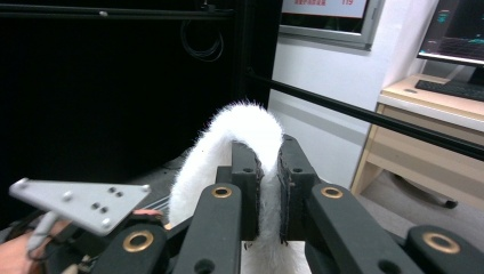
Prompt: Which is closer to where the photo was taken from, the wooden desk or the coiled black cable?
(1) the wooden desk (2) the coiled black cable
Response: (1)

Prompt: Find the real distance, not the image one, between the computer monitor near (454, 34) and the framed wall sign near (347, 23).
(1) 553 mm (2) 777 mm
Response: (1)

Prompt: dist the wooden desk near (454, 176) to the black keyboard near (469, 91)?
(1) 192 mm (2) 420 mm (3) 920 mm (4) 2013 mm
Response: (2)

